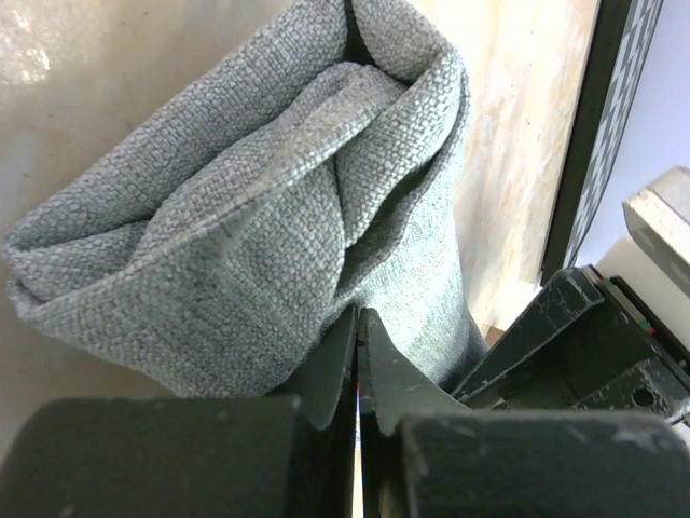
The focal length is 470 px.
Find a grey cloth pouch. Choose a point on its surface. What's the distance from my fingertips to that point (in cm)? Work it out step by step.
Where the fingertips would meet: at (358, 319), depth ≈ 14.9 cm
Grey cloth pouch: at (260, 215), depth ≈ 8.8 cm
Forward = object depth - fingertip depth = 8.8 - 14.9 = -6.1 cm
Right of the fingertips ≈ -1.8 cm
Down from the fingertips ≈ -2.8 cm
Straight-line distance = sqrt(forward^2 + right^2 + down^2) = sqrt((-6.1)^2 + (-1.8)^2 + (-2.8)^2) = 6.9 cm
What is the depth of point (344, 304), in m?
0.12
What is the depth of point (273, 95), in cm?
9.6
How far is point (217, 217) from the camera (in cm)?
8.3
